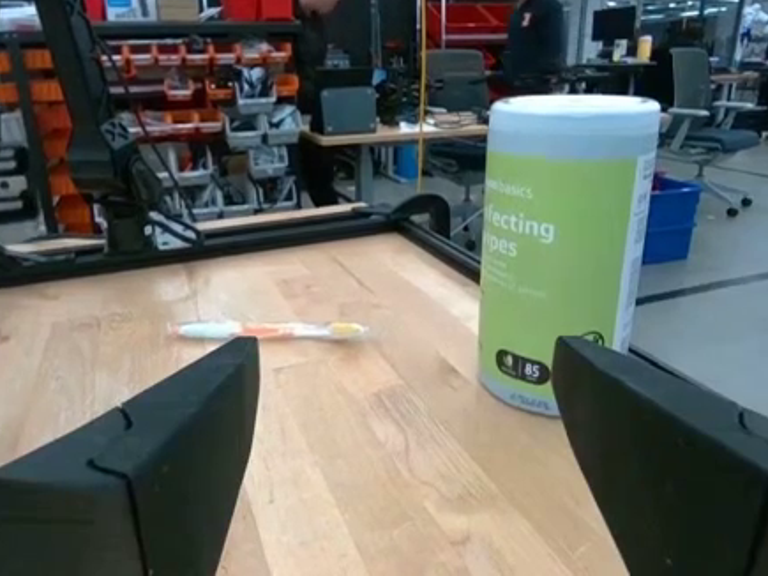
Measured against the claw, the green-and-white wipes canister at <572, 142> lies right.
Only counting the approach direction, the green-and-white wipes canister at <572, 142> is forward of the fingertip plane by 24.4 cm.
